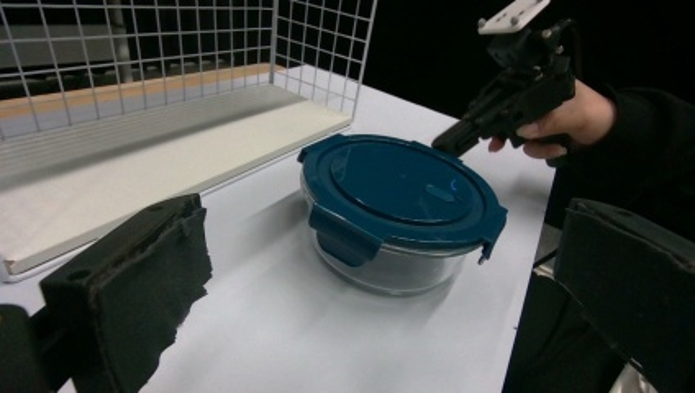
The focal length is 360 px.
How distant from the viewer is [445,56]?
0.775 m

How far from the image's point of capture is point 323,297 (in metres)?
0.245

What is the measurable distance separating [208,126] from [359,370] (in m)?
0.307

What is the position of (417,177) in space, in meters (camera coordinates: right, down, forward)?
(0.052, -0.014, 0.269)

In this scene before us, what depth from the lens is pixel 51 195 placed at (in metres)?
0.258

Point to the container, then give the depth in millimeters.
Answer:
(402, 216), 222 millimeters

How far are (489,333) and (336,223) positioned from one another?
0.134 metres

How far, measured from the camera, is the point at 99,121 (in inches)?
14.17

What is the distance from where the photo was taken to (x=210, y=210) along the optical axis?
0.301m

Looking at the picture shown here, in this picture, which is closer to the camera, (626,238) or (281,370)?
(626,238)

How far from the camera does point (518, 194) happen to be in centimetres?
43.2

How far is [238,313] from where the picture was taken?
0.222 meters

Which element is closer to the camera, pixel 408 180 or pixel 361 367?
pixel 361 367

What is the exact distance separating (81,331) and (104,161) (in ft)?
1.005

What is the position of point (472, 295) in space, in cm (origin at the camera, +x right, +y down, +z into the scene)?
(9.6, 7.6, 27.2)

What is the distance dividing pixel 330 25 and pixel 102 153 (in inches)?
22.81

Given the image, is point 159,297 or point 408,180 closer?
point 159,297

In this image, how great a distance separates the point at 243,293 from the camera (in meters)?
0.235
